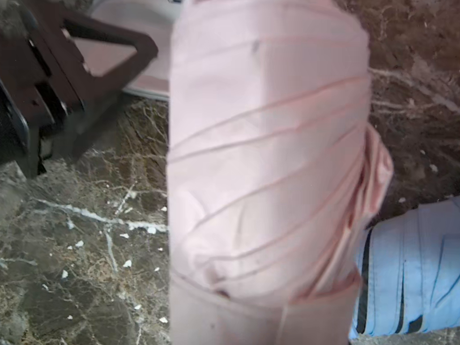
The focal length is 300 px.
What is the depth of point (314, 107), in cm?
5.8
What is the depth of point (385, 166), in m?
0.067
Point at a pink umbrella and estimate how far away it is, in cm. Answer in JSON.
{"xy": [278, 160], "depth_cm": 5.7}
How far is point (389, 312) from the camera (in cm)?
18.0
